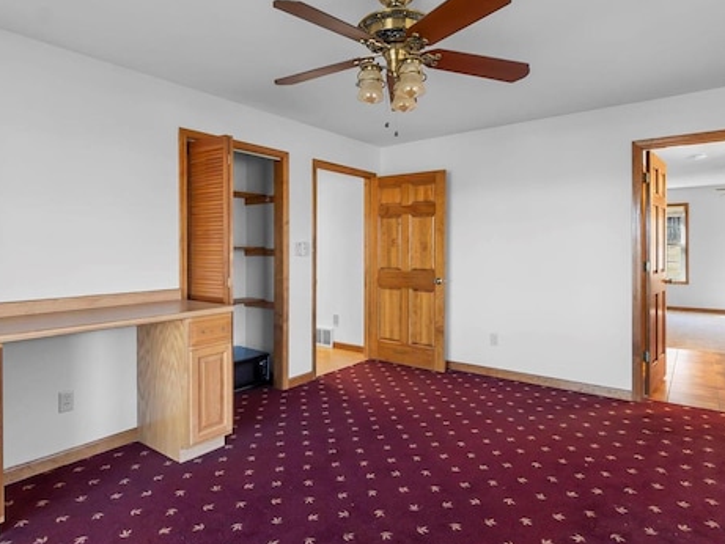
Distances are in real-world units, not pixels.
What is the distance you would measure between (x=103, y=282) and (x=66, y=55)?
1382 mm

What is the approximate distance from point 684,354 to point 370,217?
4.10 meters

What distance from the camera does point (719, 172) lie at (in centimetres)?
706

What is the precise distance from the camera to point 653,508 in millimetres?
2358

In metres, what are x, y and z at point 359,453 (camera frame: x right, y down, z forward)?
(-0.01, 1.11, 3.02)

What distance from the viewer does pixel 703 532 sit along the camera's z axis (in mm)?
2166

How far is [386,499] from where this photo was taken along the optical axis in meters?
2.48

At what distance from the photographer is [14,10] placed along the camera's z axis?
2.42 metres

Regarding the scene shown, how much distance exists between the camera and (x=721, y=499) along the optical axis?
243cm

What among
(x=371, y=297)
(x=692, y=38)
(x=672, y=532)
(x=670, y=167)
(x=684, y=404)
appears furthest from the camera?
(x=670, y=167)

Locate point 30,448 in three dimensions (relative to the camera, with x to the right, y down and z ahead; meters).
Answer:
(-1.87, 0.99, 2.85)

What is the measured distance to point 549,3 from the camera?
225cm

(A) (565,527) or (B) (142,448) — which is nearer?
(A) (565,527)

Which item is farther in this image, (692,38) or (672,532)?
(692,38)

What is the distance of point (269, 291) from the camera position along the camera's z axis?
16.1 feet

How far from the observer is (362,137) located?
5.02 meters

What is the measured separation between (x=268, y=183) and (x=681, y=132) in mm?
3692

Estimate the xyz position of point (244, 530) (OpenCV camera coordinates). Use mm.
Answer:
(-527, 1158, 2254)

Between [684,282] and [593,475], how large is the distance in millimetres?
8642

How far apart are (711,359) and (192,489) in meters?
5.59

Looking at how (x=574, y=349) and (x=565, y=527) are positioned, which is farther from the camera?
(x=574, y=349)

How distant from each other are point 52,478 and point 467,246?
3.76 meters

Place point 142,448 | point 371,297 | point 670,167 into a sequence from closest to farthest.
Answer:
point 142,448 < point 371,297 < point 670,167
